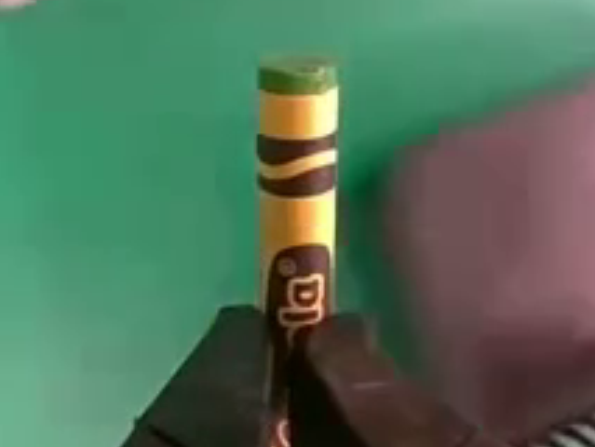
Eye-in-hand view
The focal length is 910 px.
the camera and the point at <473, 188> less than 13 cm apart?
No

Which one is closer to the lens, the point at <509, 18> or the yellow-green crayon located at <294, 199>, in this image?
The yellow-green crayon located at <294, 199>

Calculate the distance from the yellow-green crayon located at <294, 199> to the point at <160, 233>.
12.1 cm

From where the camera sits, does the point at <152, 96> lie nearer than the point at <574, 182>?
Yes

